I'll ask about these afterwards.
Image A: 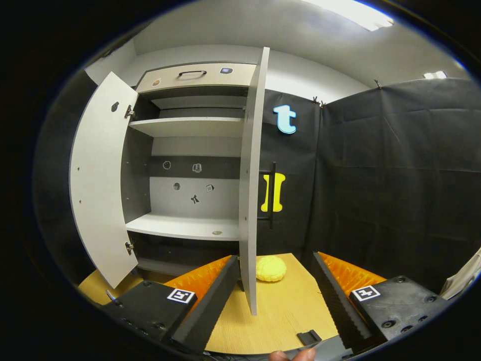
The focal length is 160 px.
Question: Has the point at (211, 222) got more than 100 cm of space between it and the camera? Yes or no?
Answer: No.

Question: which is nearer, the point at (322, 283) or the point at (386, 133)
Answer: The point at (322, 283).

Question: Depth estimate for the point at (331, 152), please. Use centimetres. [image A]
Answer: 100.9 cm.

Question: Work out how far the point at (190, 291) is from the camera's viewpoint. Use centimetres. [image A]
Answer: 8.0 cm.

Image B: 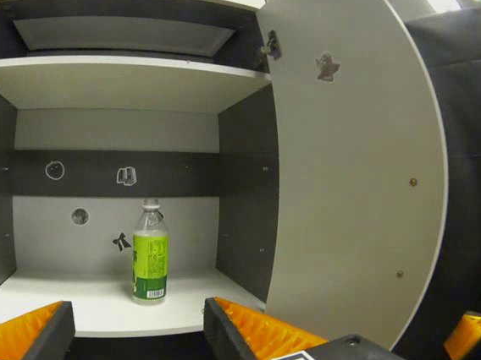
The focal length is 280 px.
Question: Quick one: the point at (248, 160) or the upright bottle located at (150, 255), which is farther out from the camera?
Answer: The point at (248, 160).

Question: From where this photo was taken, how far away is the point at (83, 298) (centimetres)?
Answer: 38.5 cm.

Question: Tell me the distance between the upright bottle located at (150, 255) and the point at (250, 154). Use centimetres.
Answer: 28.4 cm.

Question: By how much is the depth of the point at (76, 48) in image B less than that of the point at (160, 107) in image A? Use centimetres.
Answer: 20.7 cm.

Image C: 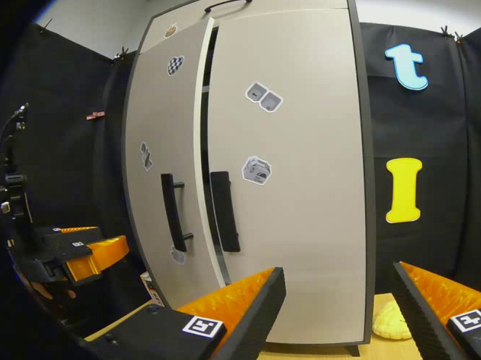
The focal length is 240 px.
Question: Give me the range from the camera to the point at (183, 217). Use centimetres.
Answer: 38.8 cm.

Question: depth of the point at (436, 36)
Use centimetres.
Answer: 64.5 cm.

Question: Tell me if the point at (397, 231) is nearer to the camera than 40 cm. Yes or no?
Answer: No.

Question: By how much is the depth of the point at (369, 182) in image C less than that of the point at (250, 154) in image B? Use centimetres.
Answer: 22.8 cm.

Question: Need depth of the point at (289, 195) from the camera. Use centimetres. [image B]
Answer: 41.1 cm.

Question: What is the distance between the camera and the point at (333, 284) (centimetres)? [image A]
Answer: 7.0 cm.

